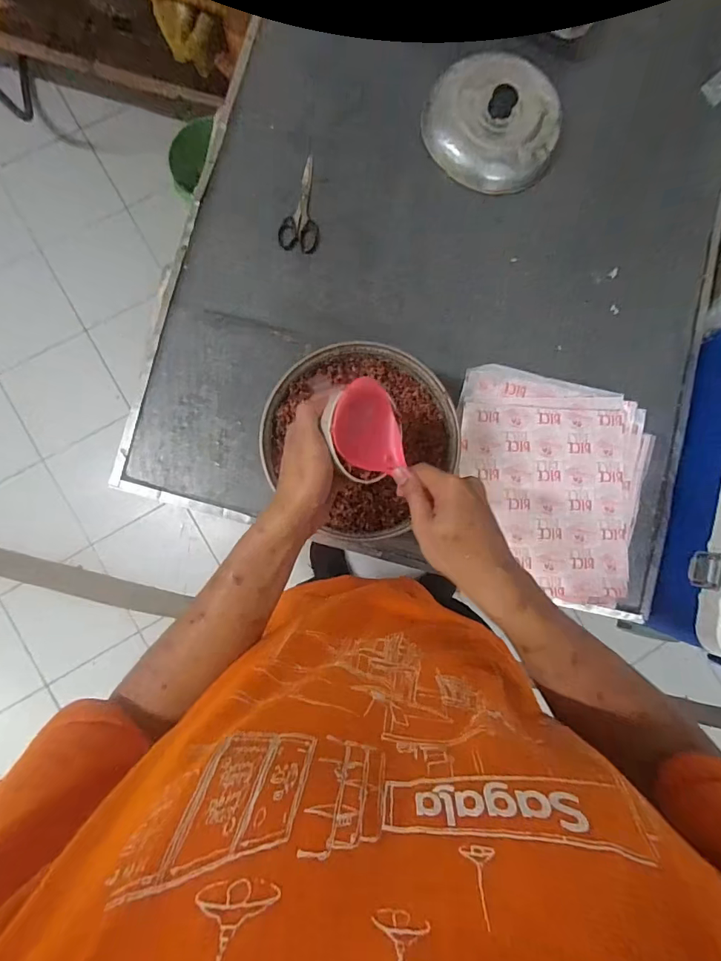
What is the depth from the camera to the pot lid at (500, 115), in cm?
68.8
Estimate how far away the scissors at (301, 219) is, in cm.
68.2
